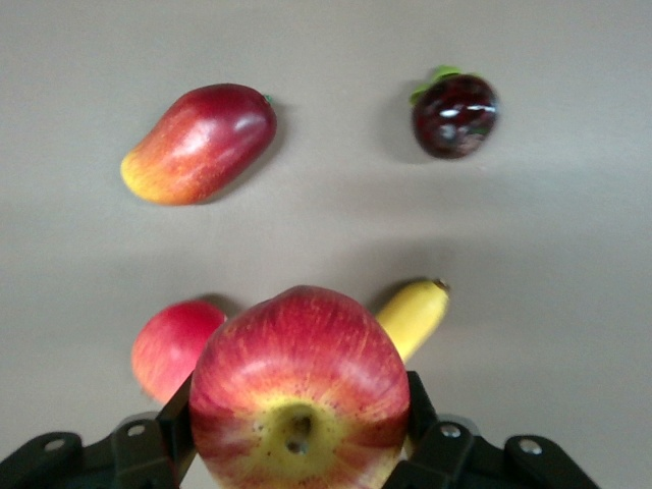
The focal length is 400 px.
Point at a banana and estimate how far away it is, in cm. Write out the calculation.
Position in the image: (415, 311)
Edge pixels: (394, 296), (433, 331)
Span in pixels = √((433 - 394)² + (331 - 296)²) = 52 px
True span ≈ 4.1 cm
Distance from the camera = focal length × true span / span in pixels = 400 × 4.1 / 52 = 31.5 cm
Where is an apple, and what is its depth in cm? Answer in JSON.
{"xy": [300, 392], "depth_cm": 11.1}
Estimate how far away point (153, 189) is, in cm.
28.1
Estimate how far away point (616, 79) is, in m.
0.309
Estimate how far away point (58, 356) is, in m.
0.349
